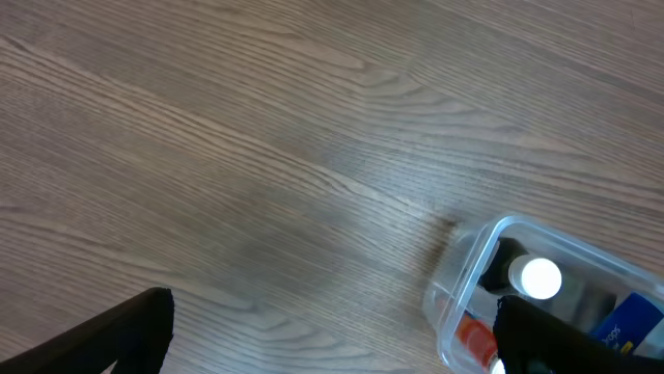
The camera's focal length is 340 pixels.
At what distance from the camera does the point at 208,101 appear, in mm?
359 mm
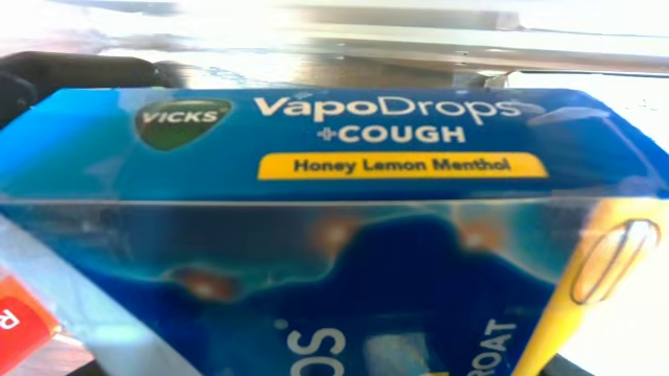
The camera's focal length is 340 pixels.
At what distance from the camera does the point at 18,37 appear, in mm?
177 mm
